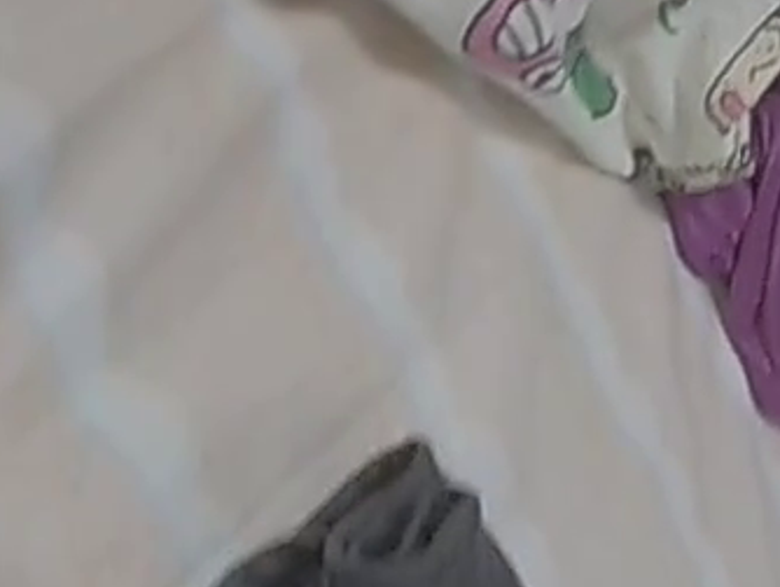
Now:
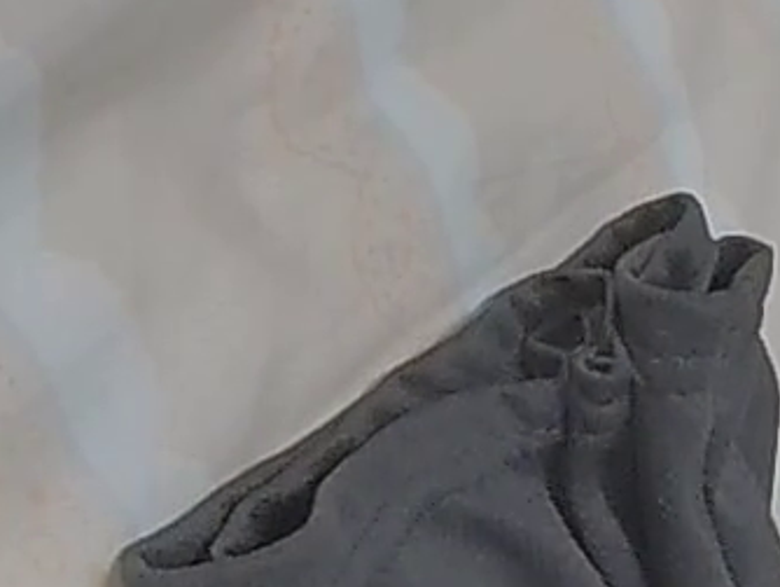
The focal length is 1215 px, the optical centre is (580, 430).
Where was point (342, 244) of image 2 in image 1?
[56, 556]
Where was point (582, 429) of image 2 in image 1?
out of view
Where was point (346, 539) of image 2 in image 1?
out of view
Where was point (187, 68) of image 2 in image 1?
out of view
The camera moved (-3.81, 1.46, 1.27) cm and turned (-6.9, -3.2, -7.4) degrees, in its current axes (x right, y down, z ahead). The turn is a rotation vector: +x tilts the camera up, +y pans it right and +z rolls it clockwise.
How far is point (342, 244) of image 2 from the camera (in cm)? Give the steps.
Match in image 1: (56, 556)
Lens distortion: too large to triangulate
Depth by eye ≈ 17.6 cm
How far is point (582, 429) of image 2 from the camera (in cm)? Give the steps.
Match in image 1: out of view, so can't triangulate
Depth by eye ≈ 19.0 cm
